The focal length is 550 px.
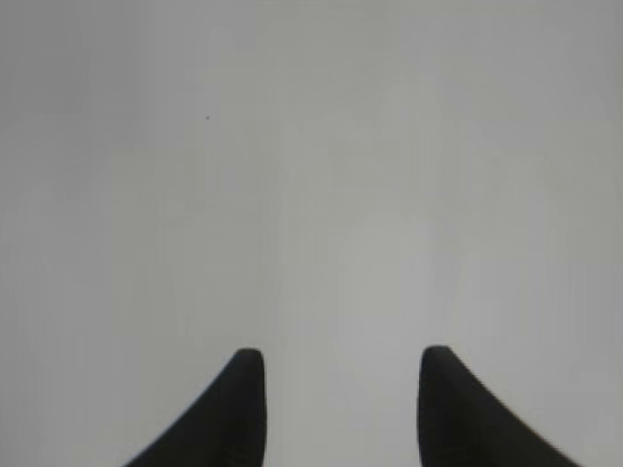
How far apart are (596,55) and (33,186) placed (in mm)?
332

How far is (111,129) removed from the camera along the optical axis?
33.3cm

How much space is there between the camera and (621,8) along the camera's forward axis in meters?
0.285

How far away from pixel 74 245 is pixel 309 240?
14.6cm

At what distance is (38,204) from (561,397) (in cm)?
33.1

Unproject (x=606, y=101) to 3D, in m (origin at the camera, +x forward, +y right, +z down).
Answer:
(0.291, 0.157, -0.071)

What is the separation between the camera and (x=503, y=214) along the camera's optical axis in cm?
30.6

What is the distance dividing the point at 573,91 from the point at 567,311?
4.77 inches

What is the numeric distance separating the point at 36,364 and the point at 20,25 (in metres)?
0.208

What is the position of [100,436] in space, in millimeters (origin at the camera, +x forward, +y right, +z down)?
(358, -134, 129)

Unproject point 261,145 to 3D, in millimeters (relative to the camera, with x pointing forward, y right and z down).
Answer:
(321, -29, -51)

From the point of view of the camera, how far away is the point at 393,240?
1.039 feet

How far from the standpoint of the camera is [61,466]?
36.5cm

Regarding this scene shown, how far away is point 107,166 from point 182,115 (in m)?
0.056

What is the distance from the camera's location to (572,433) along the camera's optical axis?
1.034ft

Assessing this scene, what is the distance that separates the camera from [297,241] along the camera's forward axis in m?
0.325

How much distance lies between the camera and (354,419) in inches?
13.13

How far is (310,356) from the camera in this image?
13.08 inches
